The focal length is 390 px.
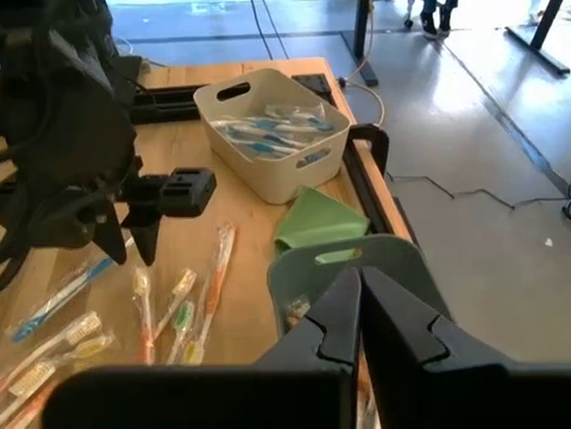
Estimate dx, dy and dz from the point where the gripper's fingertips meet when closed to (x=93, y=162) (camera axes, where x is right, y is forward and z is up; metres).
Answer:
(-0.141, 0.145, 0.051)

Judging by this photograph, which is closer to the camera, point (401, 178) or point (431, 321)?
point (431, 321)

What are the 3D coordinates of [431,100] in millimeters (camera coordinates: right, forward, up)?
(876, 2221, 682)

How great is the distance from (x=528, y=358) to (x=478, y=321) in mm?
185

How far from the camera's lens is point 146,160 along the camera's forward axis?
1.855ft

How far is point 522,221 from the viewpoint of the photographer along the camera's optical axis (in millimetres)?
1554

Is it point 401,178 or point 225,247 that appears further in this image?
point 401,178

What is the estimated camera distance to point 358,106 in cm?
218.3

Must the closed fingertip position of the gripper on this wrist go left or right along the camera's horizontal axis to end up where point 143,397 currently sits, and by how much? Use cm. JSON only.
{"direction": "left", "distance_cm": 3.5}

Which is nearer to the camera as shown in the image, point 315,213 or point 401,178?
point 315,213

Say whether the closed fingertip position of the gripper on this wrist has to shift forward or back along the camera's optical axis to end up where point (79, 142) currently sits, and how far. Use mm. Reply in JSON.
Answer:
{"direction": "forward", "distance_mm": 133}

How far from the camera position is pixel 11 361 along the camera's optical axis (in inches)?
14.72

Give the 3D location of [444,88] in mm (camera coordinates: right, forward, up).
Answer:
(999, 2316, 789)

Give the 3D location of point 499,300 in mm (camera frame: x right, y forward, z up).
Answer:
(771, 1308, -312)

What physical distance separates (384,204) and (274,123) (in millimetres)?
187

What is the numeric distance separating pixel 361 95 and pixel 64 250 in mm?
2078

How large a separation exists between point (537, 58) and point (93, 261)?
3.174m

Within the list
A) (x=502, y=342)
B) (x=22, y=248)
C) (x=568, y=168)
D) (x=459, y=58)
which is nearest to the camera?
(x=22, y=248)

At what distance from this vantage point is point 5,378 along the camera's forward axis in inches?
14.07

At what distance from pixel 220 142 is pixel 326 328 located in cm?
48.3

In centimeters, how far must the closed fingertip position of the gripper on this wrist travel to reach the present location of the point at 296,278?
26.5

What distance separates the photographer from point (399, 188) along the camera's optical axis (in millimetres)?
1716

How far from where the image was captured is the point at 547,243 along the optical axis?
1471 mm

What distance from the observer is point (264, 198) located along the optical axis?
0.500m

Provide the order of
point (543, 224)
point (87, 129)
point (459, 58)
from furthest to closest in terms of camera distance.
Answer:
1. point (459, 58)
2. point (543, 224)
3. point (87, 129)

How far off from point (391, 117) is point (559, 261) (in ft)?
3.695

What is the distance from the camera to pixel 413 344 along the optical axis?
0.061 m
